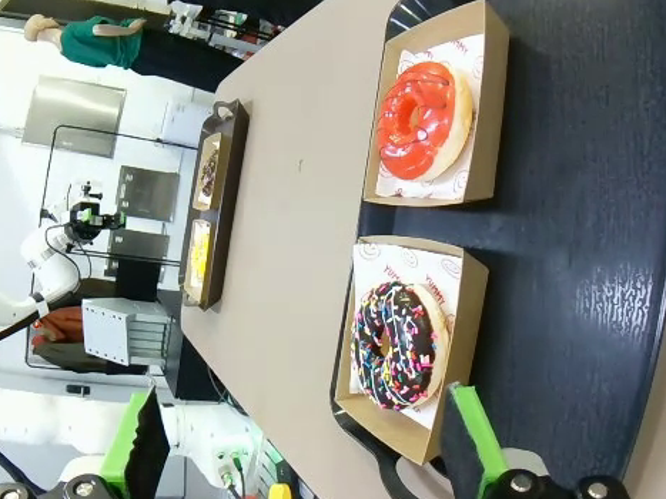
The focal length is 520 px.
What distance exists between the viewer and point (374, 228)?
44.9 centimetres

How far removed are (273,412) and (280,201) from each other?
282mm

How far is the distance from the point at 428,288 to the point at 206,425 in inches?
32.32

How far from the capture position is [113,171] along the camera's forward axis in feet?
14.164

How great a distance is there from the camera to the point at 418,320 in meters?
0.346

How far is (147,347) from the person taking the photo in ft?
6.676

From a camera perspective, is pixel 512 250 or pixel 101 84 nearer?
pixel 512 250

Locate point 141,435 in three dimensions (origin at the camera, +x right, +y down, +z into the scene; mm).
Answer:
(-46, 46, 115)

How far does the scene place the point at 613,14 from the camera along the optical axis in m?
0.260

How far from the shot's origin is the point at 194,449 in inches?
39.67

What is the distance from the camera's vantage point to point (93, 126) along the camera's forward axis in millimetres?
4228

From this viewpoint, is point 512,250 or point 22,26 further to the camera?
point 22,26

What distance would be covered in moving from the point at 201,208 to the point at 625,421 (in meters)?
0.866

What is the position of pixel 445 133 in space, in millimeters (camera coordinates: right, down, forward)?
(80, -82, 354)

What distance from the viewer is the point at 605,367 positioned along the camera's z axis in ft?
0.814

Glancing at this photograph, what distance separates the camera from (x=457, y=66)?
35.8cm

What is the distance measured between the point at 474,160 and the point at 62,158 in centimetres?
457.8

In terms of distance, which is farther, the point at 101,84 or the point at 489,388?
the point at 101,84

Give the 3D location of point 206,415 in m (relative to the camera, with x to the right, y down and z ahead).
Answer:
(-0.266, 0.354, 1.039)

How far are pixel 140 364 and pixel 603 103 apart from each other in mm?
2076

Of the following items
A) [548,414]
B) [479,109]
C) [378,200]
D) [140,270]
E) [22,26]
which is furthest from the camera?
[22,26]

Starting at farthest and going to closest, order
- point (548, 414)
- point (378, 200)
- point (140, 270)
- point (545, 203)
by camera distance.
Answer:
point (140, 270)
point (378, 200)
point (545, 203)
point (548, 414)

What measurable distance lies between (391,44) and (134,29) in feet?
8.935
